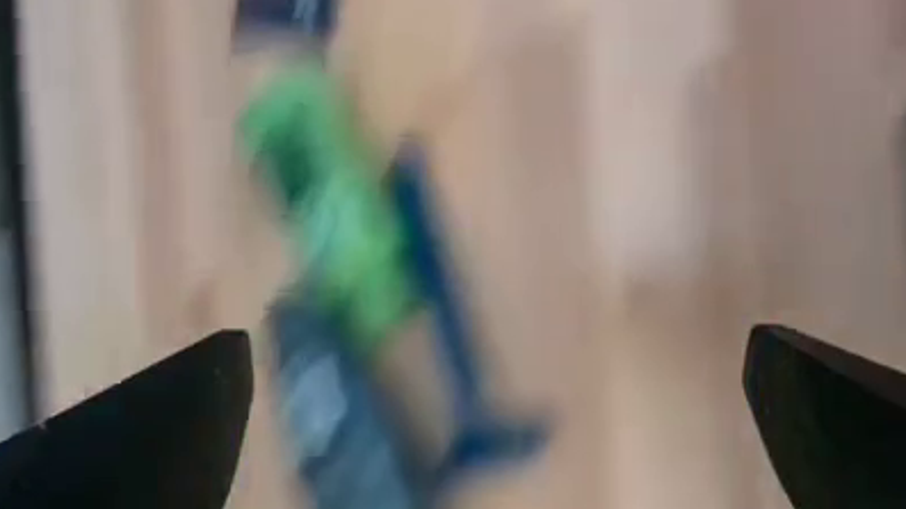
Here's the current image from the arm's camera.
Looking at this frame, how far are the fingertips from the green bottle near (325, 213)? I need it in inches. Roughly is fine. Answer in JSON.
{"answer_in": 6}
